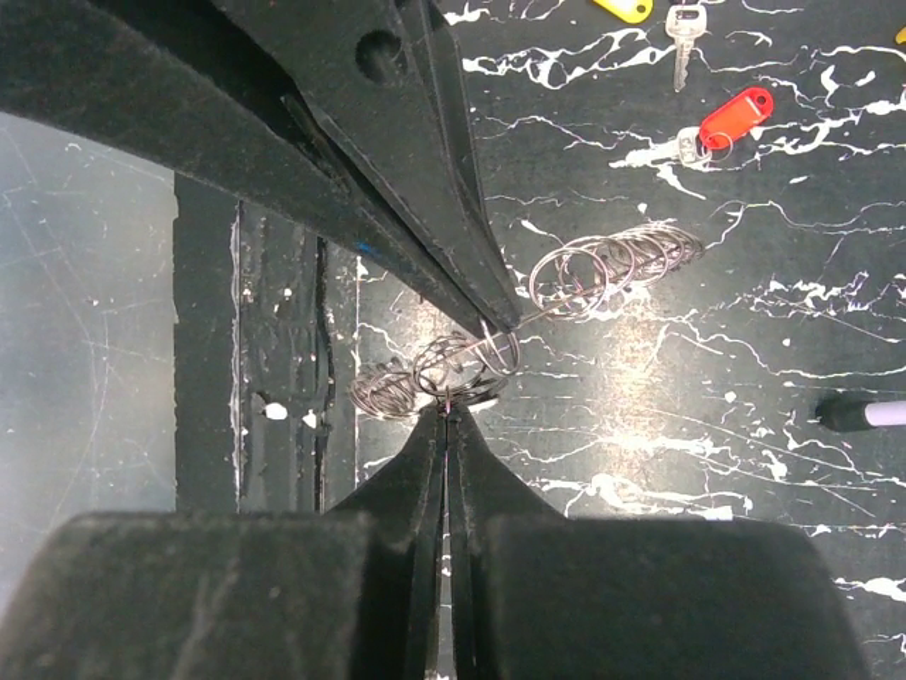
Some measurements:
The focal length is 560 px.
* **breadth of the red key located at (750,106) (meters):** 0.022
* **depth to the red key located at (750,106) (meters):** 0.346
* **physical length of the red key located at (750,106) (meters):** 0.050
